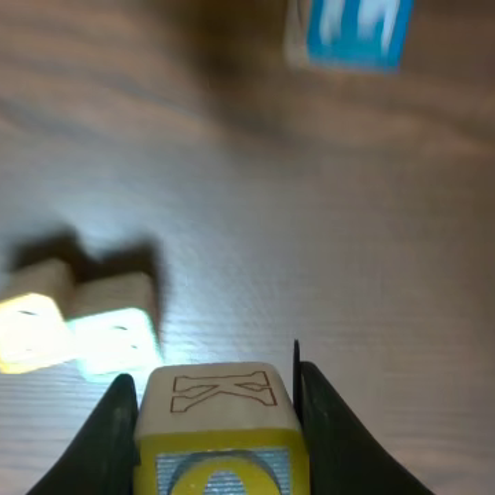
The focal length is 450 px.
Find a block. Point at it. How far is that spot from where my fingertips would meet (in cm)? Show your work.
Where the fingertips would meet: pixel (202, 409), depth ≈ 9.5 cm
Block: pixel (217, 433), depth ≈ 7.1 cm
Ahead = object depth - fingertip depth = 7.1 - 9.5 = -2.4 cm
Right of the fingertips ≈ 0.3 cm
Down from the fingertips ≈ -0.5 cm
Distance = sqrt(ahead^2 + right^2 + down^2) = sqrt((-2.4)^2 + 0.3^2 + (-0.5)^2) = 2.5 cm
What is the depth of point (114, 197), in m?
0.185
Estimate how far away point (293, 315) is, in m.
0.210
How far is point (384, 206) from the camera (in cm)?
19.3
